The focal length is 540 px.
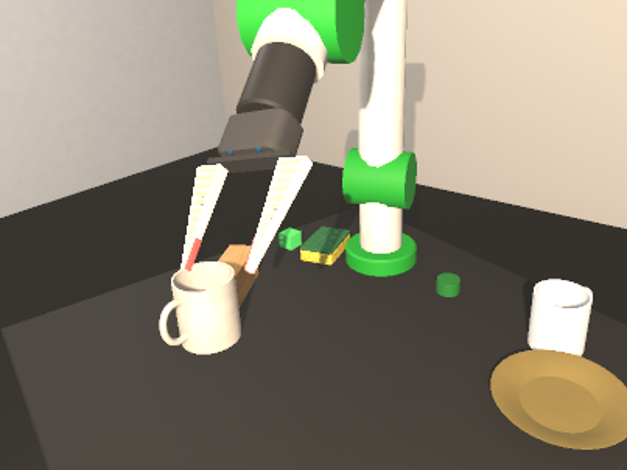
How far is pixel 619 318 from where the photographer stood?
7.231 feet

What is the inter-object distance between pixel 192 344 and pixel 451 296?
16.76 inches

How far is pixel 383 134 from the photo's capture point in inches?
35.50

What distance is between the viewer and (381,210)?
0.96 metres

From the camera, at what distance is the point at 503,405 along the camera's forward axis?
2.188ft

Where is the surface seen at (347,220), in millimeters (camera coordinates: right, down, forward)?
(78, -35, 1219)

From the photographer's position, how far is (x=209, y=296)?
78.6cm

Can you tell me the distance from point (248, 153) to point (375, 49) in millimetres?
433

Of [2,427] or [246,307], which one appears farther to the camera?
[2,427]

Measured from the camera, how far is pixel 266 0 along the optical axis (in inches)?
21.89

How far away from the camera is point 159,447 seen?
2.219ft

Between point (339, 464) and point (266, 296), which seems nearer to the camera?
point (339, 464)

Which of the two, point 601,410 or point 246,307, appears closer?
point 601,410

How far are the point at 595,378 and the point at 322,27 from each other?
56.5 cm

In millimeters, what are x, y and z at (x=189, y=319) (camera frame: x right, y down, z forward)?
(-176, 119, 804)

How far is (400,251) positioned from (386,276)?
55 millimetres

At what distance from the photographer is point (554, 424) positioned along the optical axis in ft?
2.13
